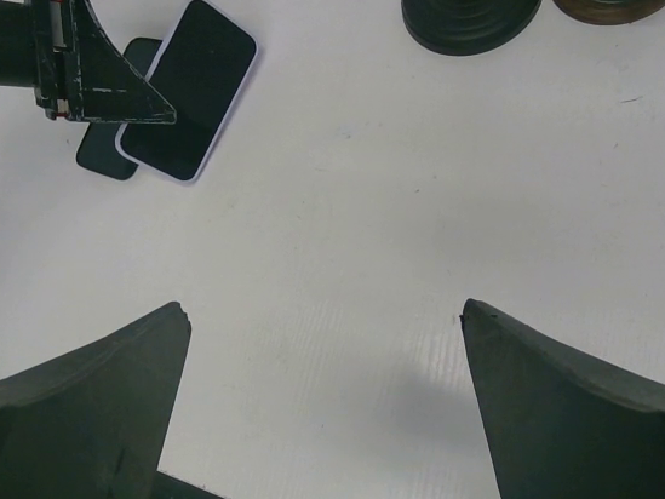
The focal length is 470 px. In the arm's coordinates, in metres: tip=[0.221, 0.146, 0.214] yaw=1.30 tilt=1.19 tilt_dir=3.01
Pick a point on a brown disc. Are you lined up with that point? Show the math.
Brown disc: at (585, 10)
Going straight down, the gripper lands at: (419, 357)
Offset right in the picture: about 0.140 m
Offset up in the picture: about 0.252 m
Picture right, in the arm's axes = (cos(yaw), sin(yaw)) = (cos(1.30), sin(1.30)) = (0.267, 0.964)
Picture up, in the arm's axes = (-sin(yaw), cos(yaw)) = (-0.964, 0.267)
Move = offset right * picture right + offset up * picture up = 0.140 * (0.267, 0.964) + 0.252 * (-0.964, 0.267) = (-0.206, 0.202) m
Target = tip + move = (0.221, 0.146) + (-0.206, 0.202) = (0.015, 0.348) m
Distance to move = sqrt((-0.206)^2 + 0.202^2) = 0.289 m
Lined up (within 0.02 m)? 0.289 >= 0.02, so no
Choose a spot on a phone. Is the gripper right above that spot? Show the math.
Phone: at (202, 64)
Going straight down, the gripper lands at: (419, 357)
Offset right in the picture: about -0.175 m
Offset up in the picture: about 0.259 m
Picture right, in the arm's axes = (cos(yaw), sin(yaw)) = (cos(1.30), sin(1.30)) = (0.267, 0.964)
Picture up, in the arm's axes = (-sin(yaw), cos(yaw)) = (-0.964, 0.267)
Move = offset right * picture right + offset up * picture up = -0.175 * (0.267, 0.964) + 0.259 * (-0.964, 0.267) = (-0.296, -0.100) m
Target = tip + move = (0.221, 0.146) + (-0.296, -0.100) = (-0.075, 0.046) m
Distance to move = sqrt((-0.296)^2 + (-0.100)^2) = 0.312 m
Lined up (within 0.02 m)? 0.312 >= 0.02, so no
